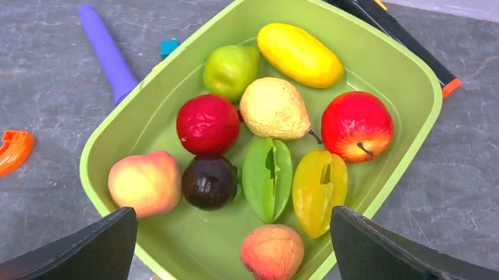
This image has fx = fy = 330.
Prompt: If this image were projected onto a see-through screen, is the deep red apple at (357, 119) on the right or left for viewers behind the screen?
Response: left

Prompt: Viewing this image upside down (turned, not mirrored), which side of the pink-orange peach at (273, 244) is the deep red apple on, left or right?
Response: left

